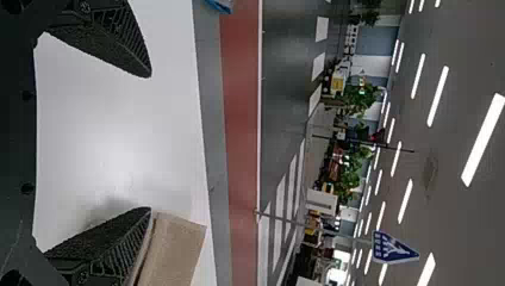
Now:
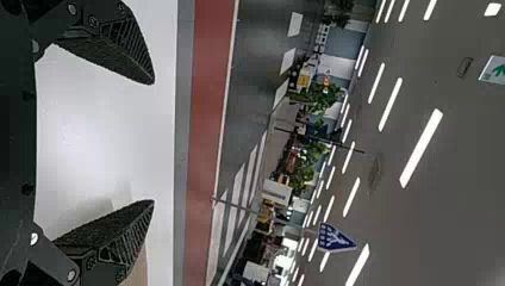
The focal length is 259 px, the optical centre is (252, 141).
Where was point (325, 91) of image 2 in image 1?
[362, 92]
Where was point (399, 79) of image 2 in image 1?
[445, 67]
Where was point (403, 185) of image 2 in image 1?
[466, 183]
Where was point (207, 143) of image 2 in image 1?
[245, 157]
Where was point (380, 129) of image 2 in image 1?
[429, 124]
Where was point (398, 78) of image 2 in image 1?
[443, 66]
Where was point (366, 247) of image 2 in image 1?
[430, 256]
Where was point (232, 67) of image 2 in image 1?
[263, 78]
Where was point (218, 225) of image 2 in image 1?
[264, 240]
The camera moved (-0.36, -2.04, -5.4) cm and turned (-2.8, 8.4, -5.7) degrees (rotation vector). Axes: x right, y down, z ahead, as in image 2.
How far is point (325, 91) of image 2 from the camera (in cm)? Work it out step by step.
Same point in image 1: (362, 92)
Lens distortion: small
Corrected for the turn = (362, 92) rotated by (2.8, -8.4, 5.7) degrees = (325, 91)
Disparity in x = 325 - 325 = 0 px, too small to triangulate
Estimated depth ≈ 914.6 cm
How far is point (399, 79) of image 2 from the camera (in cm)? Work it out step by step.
Same point in image 1: (445, 67)
Lens distortion: small
Corrected for the turn = (445, 67) rotated by (2.8, -8.4, 5.7) degrees = (400, 77)
Disparity in y = 77 - 79 = -2 px, too small to triangulate
Estimated depth ≈ 572.8 cm
